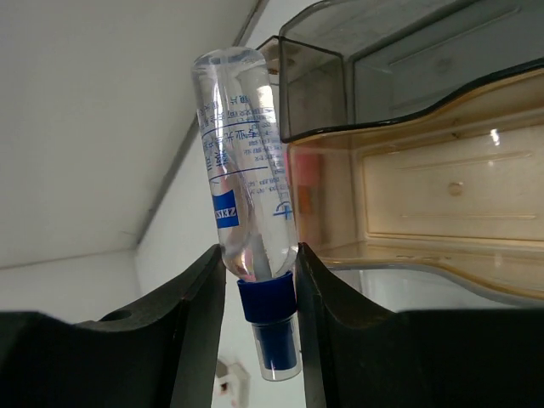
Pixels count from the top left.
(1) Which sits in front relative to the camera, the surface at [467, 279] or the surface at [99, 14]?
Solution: The surface at [467, 279].
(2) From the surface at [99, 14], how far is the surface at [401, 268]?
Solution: 38.0 cm.
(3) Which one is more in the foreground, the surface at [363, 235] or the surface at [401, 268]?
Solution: The surface at [401, 268].
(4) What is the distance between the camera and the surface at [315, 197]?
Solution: 24.6 cm.
